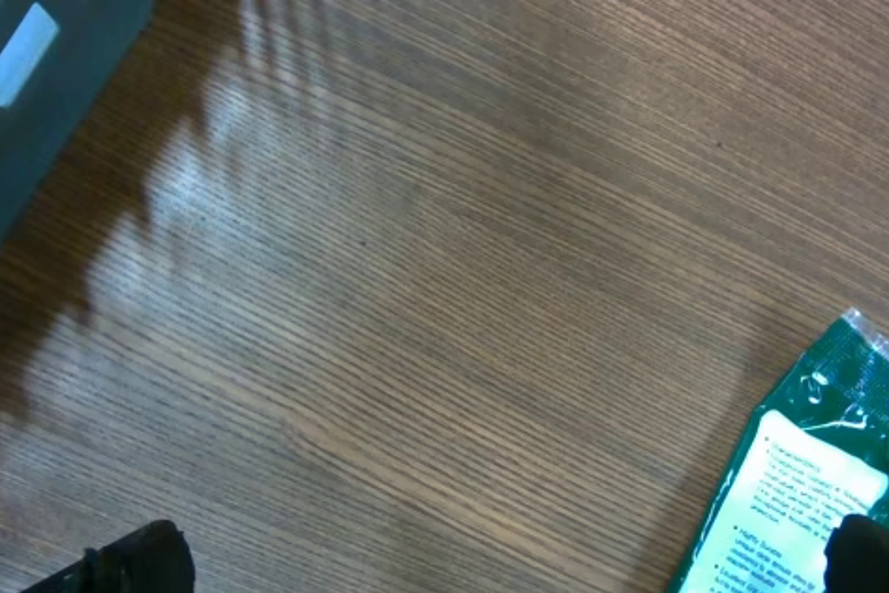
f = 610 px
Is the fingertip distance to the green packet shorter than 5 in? No.
